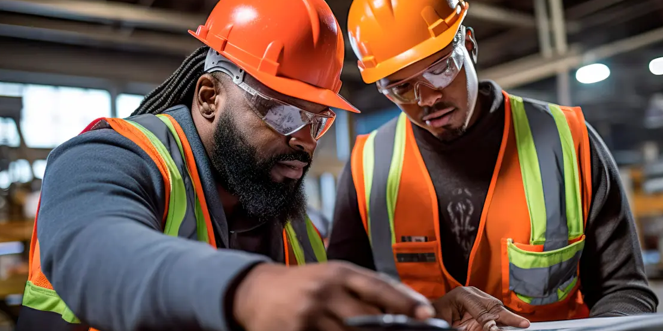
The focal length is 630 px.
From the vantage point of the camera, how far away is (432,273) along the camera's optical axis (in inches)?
79.0

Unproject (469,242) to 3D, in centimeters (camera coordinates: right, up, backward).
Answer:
(44, -25, -198)

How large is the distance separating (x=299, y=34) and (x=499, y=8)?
262 inches

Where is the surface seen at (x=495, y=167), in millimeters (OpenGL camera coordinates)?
(527, -8, -2004)

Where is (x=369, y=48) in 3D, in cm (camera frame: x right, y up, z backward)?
(12, 38, -203)

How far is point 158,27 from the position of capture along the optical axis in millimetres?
8084

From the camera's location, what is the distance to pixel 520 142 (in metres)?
2.04

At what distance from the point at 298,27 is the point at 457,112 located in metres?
0.68

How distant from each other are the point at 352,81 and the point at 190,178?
8946mm

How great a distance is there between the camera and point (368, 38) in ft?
6.67

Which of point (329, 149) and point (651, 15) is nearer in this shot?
point (651, 15)

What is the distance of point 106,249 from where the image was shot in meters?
0.84

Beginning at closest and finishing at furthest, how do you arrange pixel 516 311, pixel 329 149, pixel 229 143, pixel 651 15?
pixel 229 143 < pixel 516 311 < pixel 651 15 < pixel 329 149

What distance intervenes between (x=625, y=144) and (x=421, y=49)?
36.5 ft

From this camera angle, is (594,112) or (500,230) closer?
(500,230)

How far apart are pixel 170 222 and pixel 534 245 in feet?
3.72

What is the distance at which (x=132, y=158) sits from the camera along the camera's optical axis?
1.18 metres

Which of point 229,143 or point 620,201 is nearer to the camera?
point 229,143

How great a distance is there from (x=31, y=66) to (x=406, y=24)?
7.23 m

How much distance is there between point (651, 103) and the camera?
31.0 feet

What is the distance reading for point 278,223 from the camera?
1.69 m

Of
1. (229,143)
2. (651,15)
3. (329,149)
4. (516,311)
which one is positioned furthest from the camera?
(329,149)

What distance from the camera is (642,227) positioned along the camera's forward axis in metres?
7.30
